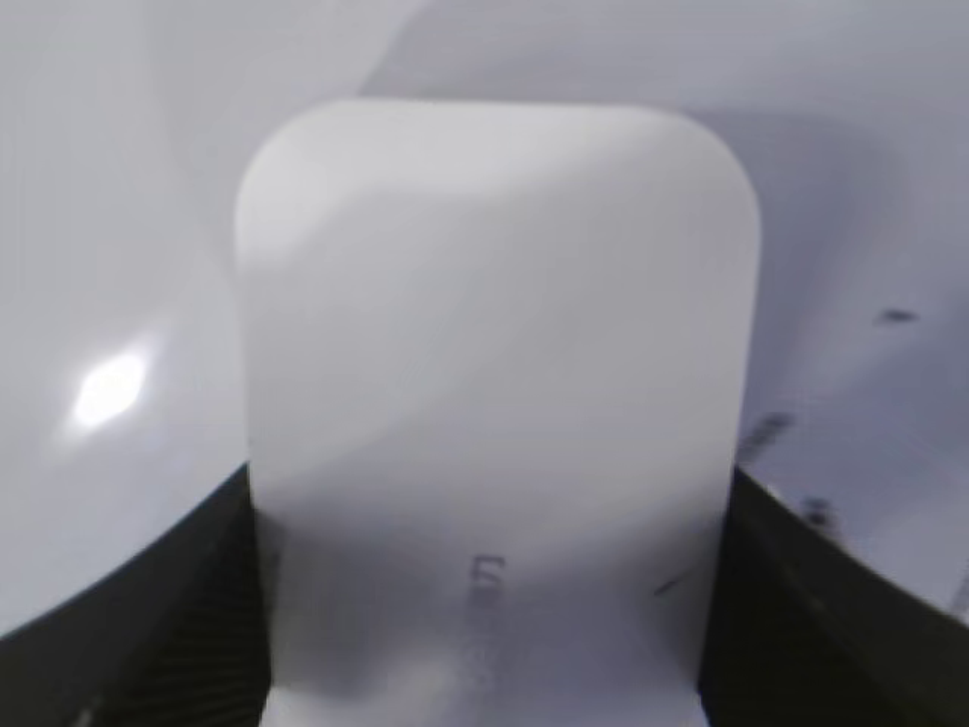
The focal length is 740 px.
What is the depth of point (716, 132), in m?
0.108
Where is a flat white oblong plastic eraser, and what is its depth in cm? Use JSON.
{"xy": [485, 349], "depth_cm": 8.7}
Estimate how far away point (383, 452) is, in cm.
9.1
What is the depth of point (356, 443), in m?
0.091
